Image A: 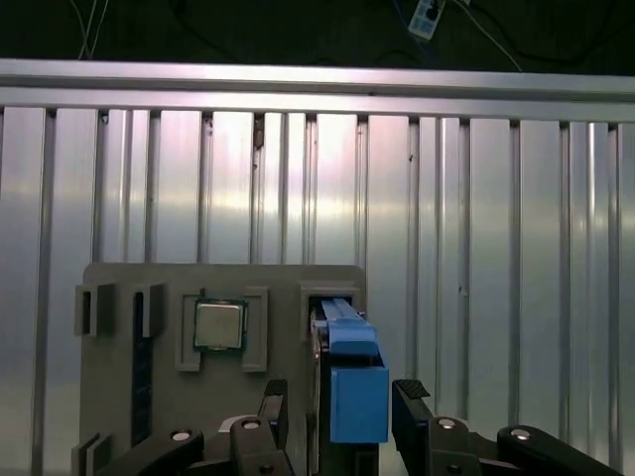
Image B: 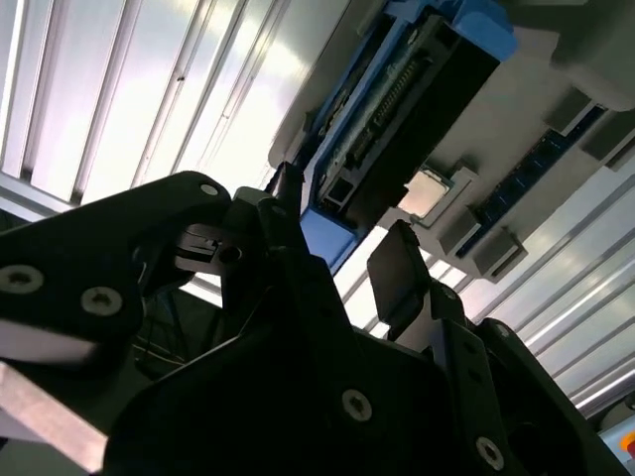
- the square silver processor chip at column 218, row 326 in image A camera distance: 27.5 centimetres
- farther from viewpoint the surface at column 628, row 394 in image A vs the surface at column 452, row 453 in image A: The surface at column 628, row 394 in image A
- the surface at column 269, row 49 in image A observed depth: 114.4 centimetres
